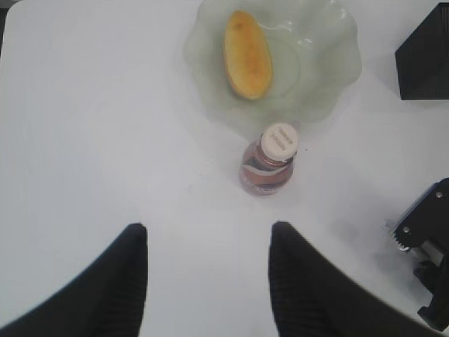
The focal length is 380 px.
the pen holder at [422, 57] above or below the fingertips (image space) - above
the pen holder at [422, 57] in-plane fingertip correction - right: 10.1 inches, up: 0.4 inches
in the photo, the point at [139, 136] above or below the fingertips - above
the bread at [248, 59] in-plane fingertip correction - right: 2.1 inches, up: 0.3 inches
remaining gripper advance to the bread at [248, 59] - 14.6 inches
